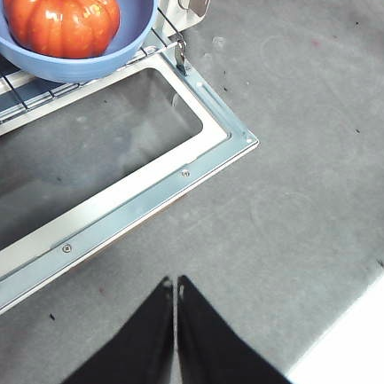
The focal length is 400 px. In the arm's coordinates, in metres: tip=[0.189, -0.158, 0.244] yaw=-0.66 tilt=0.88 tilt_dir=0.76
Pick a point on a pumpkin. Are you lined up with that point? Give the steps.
Pumpkin: at (61, 14)
Going straight down, the gripper lands at: (130, 359)
Gap right in the picture ~ -0.068 m
Gap up in the picture ~ 0.212 m
Picture right, in the arm's axes = (cos(yaw), sin(yaw)) = (cos(-0.66), sin(-0.66)) = (0.790, -0.613)
Picture up, in the arm's axes = (-sin(yaw), cos(yaw)) = (0.613, 0.790)
Move = gap right * picture right + gap up * picture up = -0.068 * (0.790, -0.613) + 0.212 * (0.613, 0.790) = (0.076, 0.209) m
Goal = tip + move = (0.189, -0.158) + (0.076, 0.209) = (0.265, 0.051) m
Length of the move = sqrt(0.076**2 + 0.209**2) = 0.222 m
Lined up (within 0.02 m)? 0.222 >= 0.02, so no
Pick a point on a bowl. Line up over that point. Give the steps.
Bowl: at (135, 14)
Going straight down, the gripper lands at: (130, 359)
Gap right in the picture ~ -0.016 m
Gap up in the picture ~ 0.252 m
Picture right, in the arm's axes = (cos(yaw), sin(yaw)) = (cos(-0.66), sin(-0.66)) = (0.790, -0.613)
Picture up, in the arm's axes = (-sin(yaw), cos(yaw)) = (0.613, 0.790)
Move = gap right * picture right + gap up * picture up = -0.016 * (0.790, -0.613) + 0.252 * (0.613, 0.790) = (0.142, 0.209) m
Goal = tip + move = (0.189, -0.158) + (0.142, 0.209) = (0.331, 0.051) m
Length of the move = sqrt(0.142**2 + 0.209**2) = 0.253 m
Lined up before the move (within 0.02 m)? 0.253 >= 0.02, so no
